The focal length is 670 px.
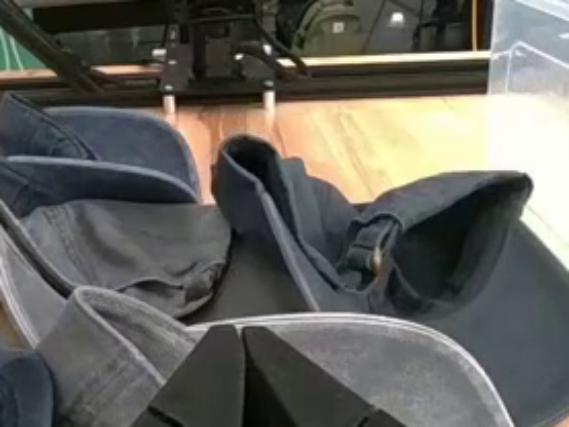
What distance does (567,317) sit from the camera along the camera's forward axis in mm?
352

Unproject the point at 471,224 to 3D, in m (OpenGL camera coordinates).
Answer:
(0.104, -0.007, -0.398)

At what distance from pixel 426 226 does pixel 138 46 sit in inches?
33.20

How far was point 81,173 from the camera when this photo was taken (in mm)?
424

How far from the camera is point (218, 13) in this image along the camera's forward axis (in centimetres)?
69.7

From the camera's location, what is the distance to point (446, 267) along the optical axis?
0.395 m

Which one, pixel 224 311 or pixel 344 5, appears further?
pixel 344 5

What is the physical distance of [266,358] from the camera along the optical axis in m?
0.090

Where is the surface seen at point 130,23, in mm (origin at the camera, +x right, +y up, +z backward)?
(-258, 316, -1088)

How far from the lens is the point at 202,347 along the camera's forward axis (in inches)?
3.63

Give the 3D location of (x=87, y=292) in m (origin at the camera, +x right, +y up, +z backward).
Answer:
(-0.074, -0.030, -0.242)

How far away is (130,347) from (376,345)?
92 millimetres

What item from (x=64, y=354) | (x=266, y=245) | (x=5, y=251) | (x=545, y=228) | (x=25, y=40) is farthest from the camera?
(x=25, y=40)

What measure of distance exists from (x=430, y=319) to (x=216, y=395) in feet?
0.993

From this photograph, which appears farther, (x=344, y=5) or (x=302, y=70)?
(x=344, y=5)

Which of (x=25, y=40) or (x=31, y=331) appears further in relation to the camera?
(x=25, y=40)

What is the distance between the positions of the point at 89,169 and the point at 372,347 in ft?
0.812

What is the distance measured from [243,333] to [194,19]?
639mm

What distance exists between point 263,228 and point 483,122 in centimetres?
41.0

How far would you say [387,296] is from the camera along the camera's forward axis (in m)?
0.368

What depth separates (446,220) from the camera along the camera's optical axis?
0.398 m

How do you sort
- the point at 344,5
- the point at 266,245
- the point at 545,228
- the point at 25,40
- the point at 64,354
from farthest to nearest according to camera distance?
the point at 344,5, the point at 25,40, the point at 545,228, the point at 266,245, the point at 64,354

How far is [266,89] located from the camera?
734 millimetres
